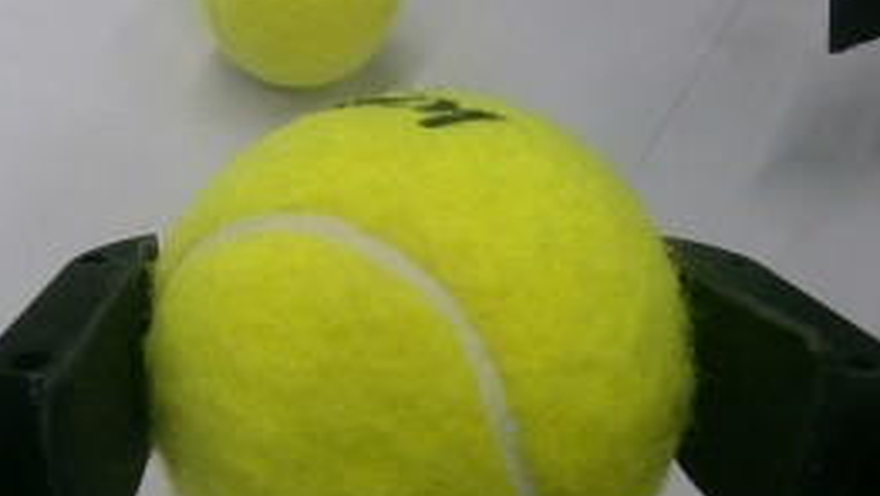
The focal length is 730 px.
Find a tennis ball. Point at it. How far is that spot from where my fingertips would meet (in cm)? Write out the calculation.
Where the fingertips would meet: pixel (389, 319), depth ≈ 10.8 cm
Tennis ball: pixel (419, 349), depth ≈ 7.7 cm
Ahead = object depth − fingertip depth = 7.7 − 10.8 = -3.1 cm
Right of the fingertips ≈ 0.2 cm
Down from the fingertips ≈ 0.4 cm
Total distance = √(ahead² + right² + down²) = √((-3.1)² + 0.2² + 0.4²) = 3.1 cm
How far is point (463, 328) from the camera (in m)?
0.076
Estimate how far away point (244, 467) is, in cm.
8.4
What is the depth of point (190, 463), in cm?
9.1
